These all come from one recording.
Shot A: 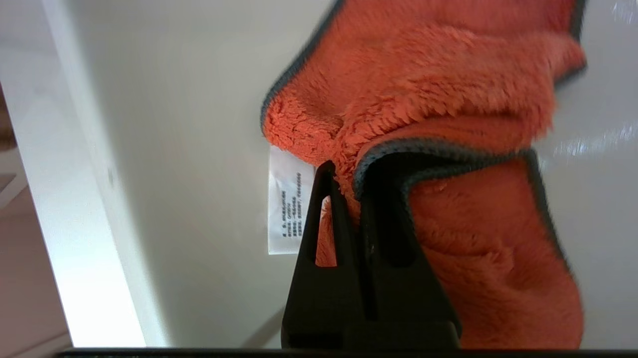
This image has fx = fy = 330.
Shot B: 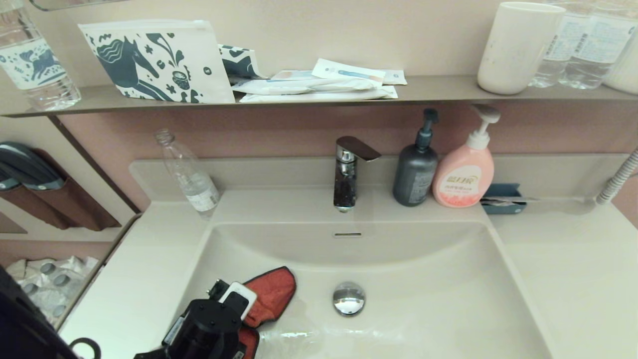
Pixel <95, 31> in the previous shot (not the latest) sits 9 in from the camera.
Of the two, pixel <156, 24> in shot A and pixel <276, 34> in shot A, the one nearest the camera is pixel <276, 34> in shot A.
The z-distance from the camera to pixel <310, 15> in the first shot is 7 in.
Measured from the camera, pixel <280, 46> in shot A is 6 in away.
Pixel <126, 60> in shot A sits 8 in from the camera.
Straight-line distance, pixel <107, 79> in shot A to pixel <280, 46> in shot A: 6 in.
